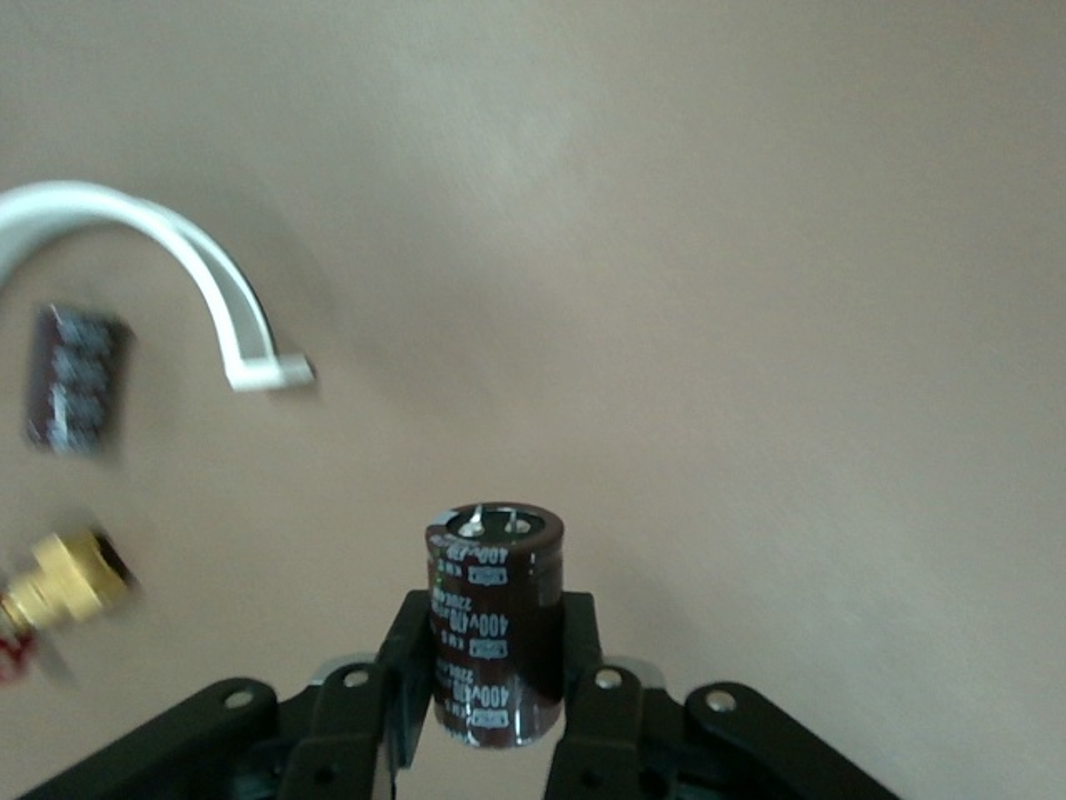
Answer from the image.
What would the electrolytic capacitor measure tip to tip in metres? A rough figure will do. 0.05 m
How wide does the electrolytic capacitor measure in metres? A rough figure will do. 0.03 m
